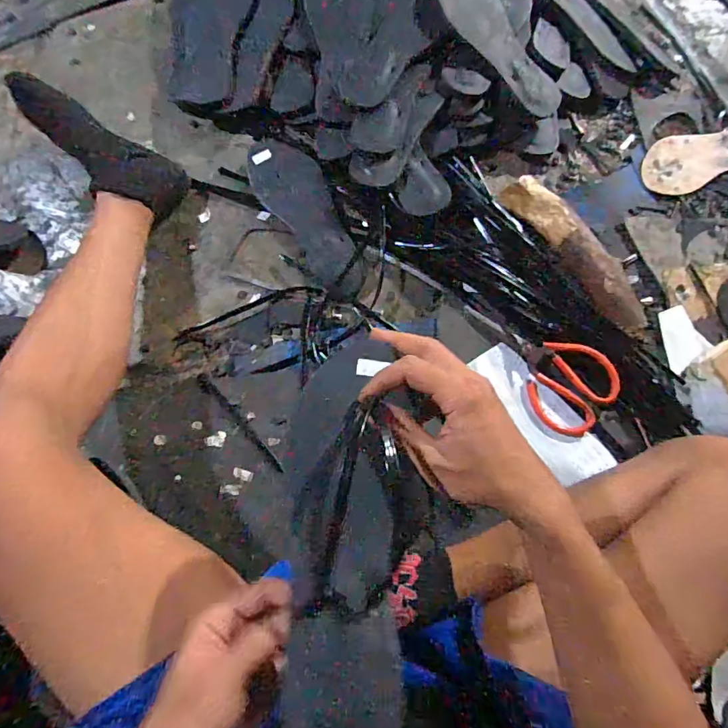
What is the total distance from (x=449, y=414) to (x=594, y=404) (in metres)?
0.364

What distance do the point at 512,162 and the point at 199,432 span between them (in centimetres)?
55.0

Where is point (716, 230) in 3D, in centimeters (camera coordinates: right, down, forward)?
(52.1, -19.7, 67.1)

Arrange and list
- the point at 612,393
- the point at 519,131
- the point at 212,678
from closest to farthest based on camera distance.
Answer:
1. the point at 212,678
2. the point at 612,393
3. the point at 519,131

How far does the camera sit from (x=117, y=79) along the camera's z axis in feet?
2.292

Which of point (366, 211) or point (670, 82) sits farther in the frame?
point (670, 82)

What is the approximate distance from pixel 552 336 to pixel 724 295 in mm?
304

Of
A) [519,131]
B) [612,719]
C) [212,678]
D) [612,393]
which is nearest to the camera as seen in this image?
[212,678]

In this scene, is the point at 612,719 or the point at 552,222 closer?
the point at 612,719

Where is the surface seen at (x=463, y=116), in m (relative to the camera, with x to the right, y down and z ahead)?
(0.134, -0.331, 0.623)

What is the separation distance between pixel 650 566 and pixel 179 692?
1.182 feet

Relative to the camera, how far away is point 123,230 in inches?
22.68

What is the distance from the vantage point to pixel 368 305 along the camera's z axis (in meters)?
0.643

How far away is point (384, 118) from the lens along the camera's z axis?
2.045 ft

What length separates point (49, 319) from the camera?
1.613ft

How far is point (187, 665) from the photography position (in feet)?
1.007

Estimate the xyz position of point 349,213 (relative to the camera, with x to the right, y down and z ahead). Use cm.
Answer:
(-1.8, -20.2, 63.9)

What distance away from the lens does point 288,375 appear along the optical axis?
24.60 inches

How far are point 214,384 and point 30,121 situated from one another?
0.428 meters

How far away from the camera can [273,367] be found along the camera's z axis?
0.624 meters

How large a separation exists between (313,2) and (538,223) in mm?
431

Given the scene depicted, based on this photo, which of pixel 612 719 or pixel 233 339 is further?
pixel 233 339

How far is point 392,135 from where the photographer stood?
0.620 meters
